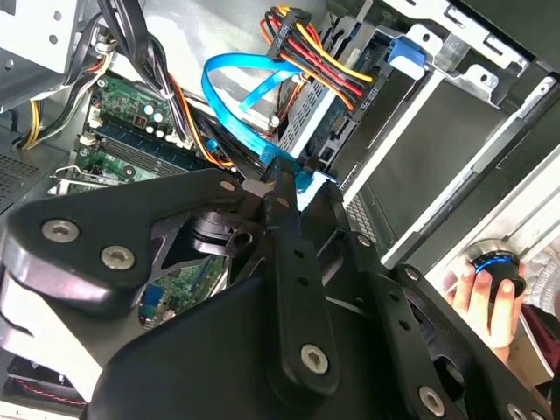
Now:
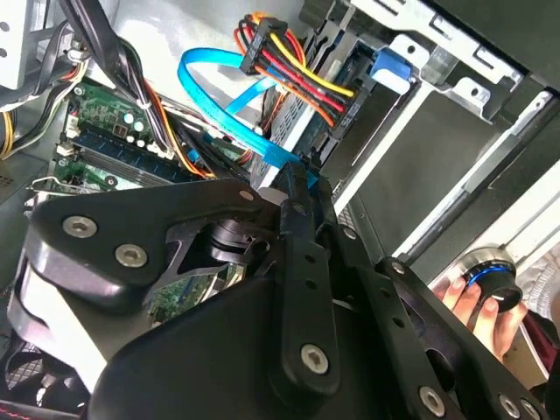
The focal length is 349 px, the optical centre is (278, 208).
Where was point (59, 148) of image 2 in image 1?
[82, 138]
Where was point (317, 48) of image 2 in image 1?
[333, 40]
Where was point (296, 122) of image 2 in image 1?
[315, 109]
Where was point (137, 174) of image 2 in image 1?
[155, 164]
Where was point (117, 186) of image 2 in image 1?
[135, 176]
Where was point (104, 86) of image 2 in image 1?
[125, 78]
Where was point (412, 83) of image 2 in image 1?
[425, 70]
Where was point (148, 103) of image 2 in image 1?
[171, 93]
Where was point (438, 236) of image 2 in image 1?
[449, 214]
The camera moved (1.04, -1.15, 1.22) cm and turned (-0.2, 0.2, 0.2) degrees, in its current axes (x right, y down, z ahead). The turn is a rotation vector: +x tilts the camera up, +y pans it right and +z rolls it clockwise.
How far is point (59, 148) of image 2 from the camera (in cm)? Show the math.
Same point in image 1: (82, 138)
Lens distortion: small
With the camera's turn undone = (82, 138) rotated by (0.2, -0.2, -0.2) degrees = (80, 137)
Shift in x = 80 - 59 = 21 px
Pixels from centre = 80 - 278 = -198 px
Depth = (focal length × move right - pixels from centre × move ahead) / shift = (349 × 1.04 - (-198) × 1.22) / 21 = (362.96 - (-241.56)) / 21 = 604.52 / 21 = 28.8 cm
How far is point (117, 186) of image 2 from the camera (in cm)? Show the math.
Same point in image 1: (135, 176)
Lens distortion: small
With the camera's turn undone = (135, 176) rotated by (0.2, -0.2, -0.2) degrees = (133, 175)
Shift in x = 133 - 117 = 16 px
Pixels from centre = 133 - 278 = -145 px
Depth = (focal length × move right - pixels from centre × move ahead) / shift = (349 × 1.04 - (-145) × 1.22) / 16 = (362.96 - (-176.9)) / 16 = 539.86 / 16 = 33.7 cm
